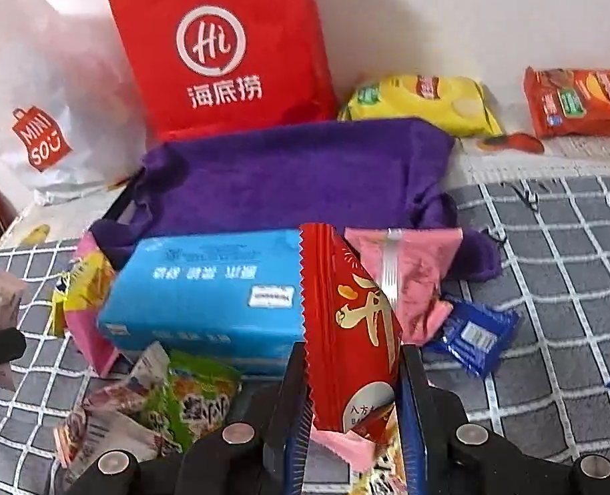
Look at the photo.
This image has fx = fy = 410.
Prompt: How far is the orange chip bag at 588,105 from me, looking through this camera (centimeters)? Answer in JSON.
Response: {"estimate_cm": 40}

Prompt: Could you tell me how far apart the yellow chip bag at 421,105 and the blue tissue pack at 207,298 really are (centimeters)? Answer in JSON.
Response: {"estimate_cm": 34}

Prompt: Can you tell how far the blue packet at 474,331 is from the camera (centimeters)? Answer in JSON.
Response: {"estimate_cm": 24}

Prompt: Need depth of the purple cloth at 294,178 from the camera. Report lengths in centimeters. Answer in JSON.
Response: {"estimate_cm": 43}

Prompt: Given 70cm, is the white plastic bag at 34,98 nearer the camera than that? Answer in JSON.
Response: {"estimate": true}

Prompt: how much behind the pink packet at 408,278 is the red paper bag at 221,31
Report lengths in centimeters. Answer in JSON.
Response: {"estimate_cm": 16}

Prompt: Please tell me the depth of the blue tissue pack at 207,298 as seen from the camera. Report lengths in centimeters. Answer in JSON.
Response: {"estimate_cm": 25}

